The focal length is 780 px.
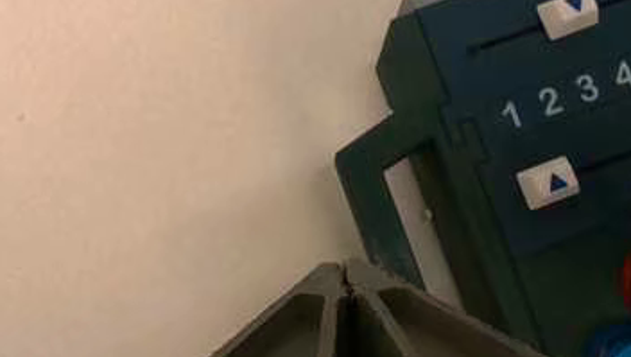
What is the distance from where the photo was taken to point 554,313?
0.922 feet

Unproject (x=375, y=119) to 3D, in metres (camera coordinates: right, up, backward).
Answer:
(0.029, 0.029, -0.376)

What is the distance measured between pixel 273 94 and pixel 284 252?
7.6cm

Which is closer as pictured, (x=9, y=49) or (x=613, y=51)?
(x=613, y=51)

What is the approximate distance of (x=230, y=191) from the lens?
0.371 meters

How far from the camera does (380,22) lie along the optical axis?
1.247 feet

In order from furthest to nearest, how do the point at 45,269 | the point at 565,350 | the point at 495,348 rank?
the point at 45,269, the point at 565,350, the point at 495,348

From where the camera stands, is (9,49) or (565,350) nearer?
(565,350)

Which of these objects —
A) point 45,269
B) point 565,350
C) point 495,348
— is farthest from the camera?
point 45,269

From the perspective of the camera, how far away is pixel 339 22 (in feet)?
1.247

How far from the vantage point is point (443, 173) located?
0.954 feet

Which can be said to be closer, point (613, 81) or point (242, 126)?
point (613, 81)

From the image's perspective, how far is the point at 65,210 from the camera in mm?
370

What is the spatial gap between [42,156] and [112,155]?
0.112ft

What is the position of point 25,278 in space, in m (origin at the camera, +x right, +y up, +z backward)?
(-0.138, -0.048, -0.366)

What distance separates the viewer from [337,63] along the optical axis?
37.8 centimetres

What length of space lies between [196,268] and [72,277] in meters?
0.059

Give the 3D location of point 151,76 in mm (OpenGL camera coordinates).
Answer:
(-80, 50, -377)

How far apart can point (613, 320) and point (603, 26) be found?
0.108 m

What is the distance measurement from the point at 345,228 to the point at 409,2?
0.120 metres

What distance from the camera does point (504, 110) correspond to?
28.8 cm

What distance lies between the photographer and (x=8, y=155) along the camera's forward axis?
0.372 meters
